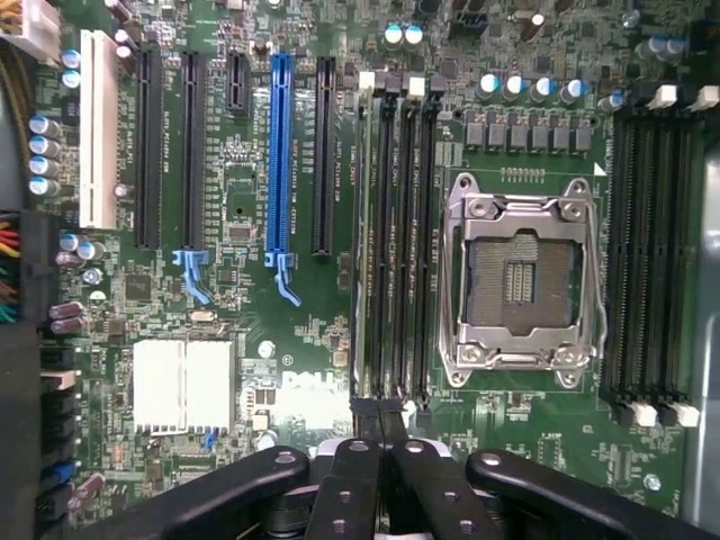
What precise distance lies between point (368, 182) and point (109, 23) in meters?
0.141

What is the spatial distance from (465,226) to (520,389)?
0.280 feet

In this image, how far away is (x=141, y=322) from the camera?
0.690ft

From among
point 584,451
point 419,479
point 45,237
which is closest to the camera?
point 419,479

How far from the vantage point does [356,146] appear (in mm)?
210

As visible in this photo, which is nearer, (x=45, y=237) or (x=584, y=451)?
(x=45, y=237)

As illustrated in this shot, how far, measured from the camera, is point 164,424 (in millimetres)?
204

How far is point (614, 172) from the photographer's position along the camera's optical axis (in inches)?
8.44

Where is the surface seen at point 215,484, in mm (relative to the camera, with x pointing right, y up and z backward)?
(-29, -42, -88)

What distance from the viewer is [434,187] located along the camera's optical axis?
0.212 meters

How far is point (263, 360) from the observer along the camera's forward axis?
0.213 meters

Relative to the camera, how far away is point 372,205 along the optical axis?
0.692 feet

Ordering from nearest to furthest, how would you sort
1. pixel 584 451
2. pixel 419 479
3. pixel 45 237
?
pixel 419 479
pixel 45 237
pixel 584 451

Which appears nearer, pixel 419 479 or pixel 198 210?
pixel 419 479

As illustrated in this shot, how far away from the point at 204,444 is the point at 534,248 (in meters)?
0.186

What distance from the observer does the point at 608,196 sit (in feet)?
0.709

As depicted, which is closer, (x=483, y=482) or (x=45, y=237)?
(x=483, y=482)

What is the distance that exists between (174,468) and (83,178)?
142 mm

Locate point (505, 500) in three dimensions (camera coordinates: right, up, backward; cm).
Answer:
(3.2, -4.9, -9.5)

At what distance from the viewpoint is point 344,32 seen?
0.682 feet

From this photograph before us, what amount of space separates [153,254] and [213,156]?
54 mm

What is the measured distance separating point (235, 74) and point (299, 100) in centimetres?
3.1

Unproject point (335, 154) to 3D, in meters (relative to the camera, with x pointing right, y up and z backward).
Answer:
(-0.011, 0.057, -0.210)
